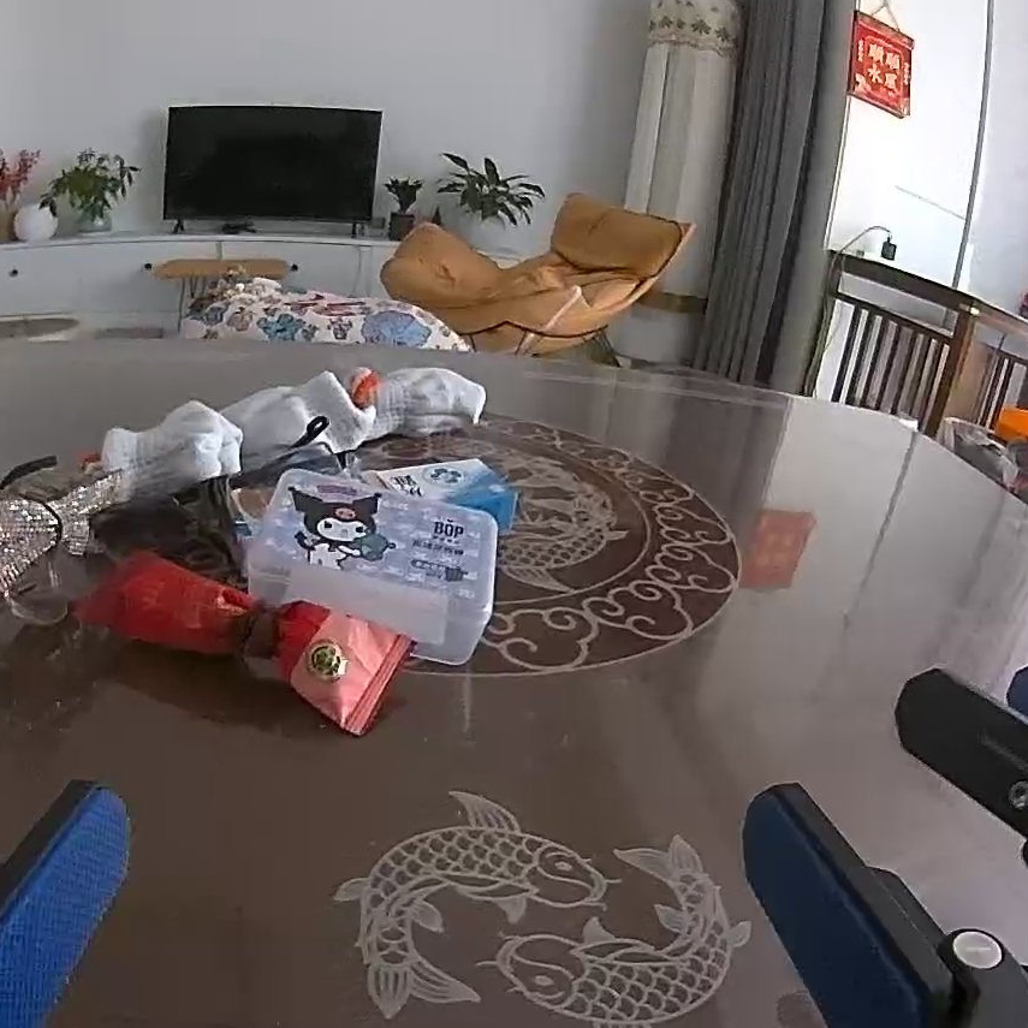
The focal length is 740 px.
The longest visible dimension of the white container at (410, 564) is 3.6 inches.
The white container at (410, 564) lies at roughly 10.8 inches from the camera.
